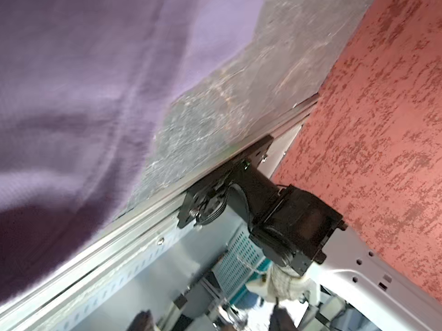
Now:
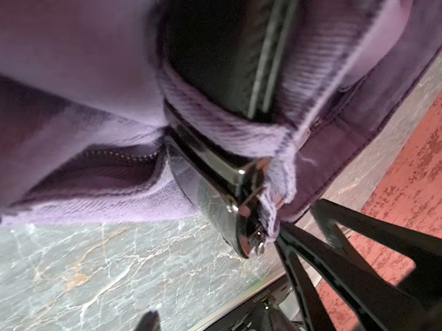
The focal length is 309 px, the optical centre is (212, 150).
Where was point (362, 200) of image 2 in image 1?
[326, 70]
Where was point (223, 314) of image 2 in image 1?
[207, 173]
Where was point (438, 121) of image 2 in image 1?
out of view
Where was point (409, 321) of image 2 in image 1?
moved
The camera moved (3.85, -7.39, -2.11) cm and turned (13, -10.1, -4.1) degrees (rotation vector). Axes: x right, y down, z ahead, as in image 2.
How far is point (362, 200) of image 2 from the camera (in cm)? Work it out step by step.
In image 1: (326, 70)
Lens distortion: small, but non-square pixels can throw off triangulation
Depth ≈ 53.7 cm
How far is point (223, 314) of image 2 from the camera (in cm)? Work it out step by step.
In image 1: (207, 173)
Lens distortion: small, but non-square pixels can throw off triangulation
Depth ≈ 36.7 cm
